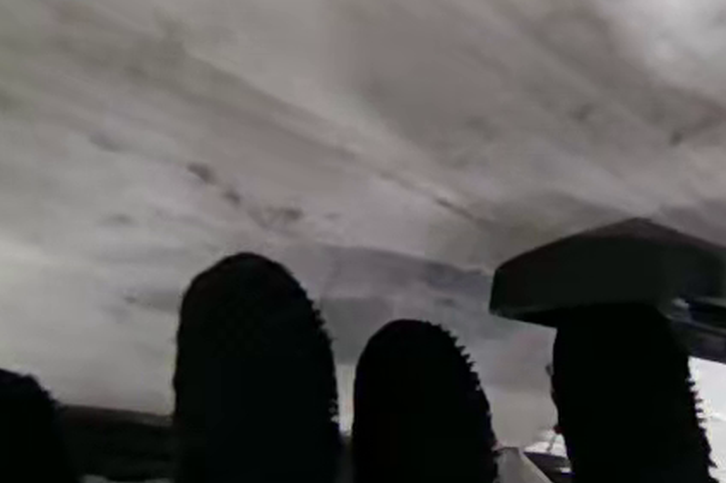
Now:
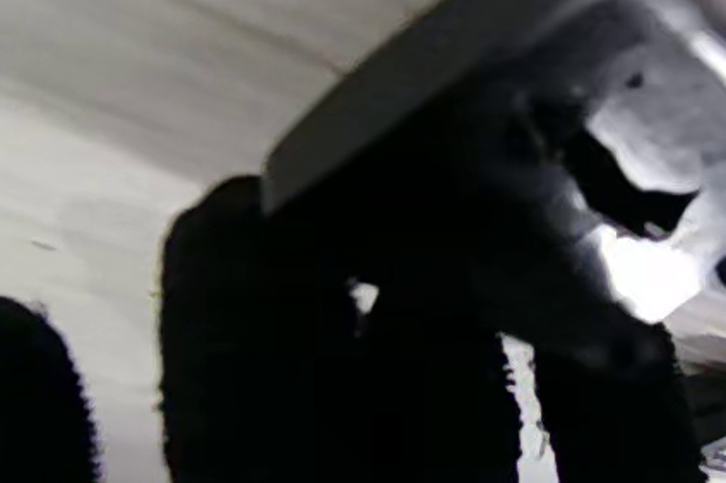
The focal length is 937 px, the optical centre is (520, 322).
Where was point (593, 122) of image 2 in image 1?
moved
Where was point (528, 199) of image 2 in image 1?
moved
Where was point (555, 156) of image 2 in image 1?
moved
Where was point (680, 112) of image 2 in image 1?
moved
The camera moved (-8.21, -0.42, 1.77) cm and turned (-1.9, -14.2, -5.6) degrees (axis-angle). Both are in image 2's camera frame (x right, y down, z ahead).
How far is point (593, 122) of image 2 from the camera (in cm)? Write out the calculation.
In image 1: it moved, so can't triangulate
Depth by eye ≈ 7.3 cm
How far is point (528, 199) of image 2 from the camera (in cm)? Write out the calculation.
In image 1: it moved, so can't triangulate
Depth by eye ≈ 8.1 cm
